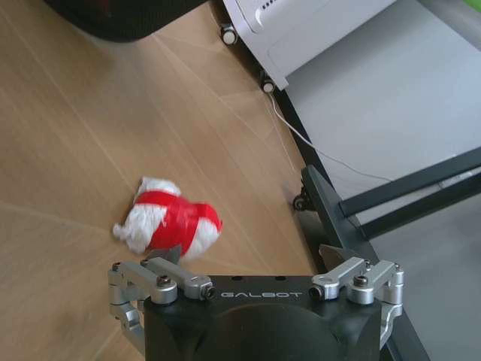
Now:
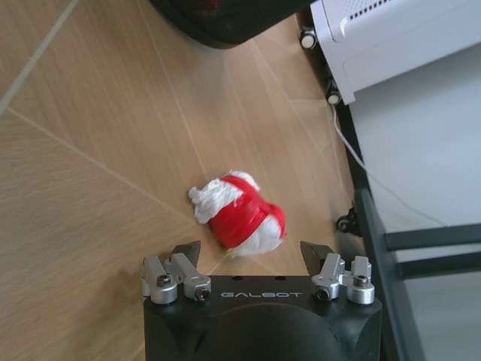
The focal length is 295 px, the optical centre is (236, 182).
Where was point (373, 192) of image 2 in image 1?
[324, 165]
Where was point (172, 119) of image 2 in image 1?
[81, 140]
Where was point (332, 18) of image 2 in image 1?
[246, 10]
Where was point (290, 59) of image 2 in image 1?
[214, 57]
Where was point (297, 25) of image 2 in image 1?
[215, 23]
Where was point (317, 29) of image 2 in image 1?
[235, 24]
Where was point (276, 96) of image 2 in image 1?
[202, 96]
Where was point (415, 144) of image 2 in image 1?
[351, 113]
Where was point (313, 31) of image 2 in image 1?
[231, 27]
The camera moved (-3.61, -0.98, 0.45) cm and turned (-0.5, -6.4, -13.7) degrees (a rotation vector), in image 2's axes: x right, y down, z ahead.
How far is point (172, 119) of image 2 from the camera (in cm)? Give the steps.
Match in image 1: (81, 140)
Lens distortion: small
With the camera's turn undone = (81, 140) rotated by (0.5, 6.4, 13.7) degrees = (134, 109)
Parallax in x = 134 - 172 = -38 px
Pixels from centre = 134 - 236 = -102 px
Depth = (focal length × move right - pixels from centre × move ahead) / parallax = (295 × (-3.61) - (-102) × 0.45) / (-38) = (-1064.95 - (-45.9)) / (-38) = -1019.05 / (-38) = 26.8 cm
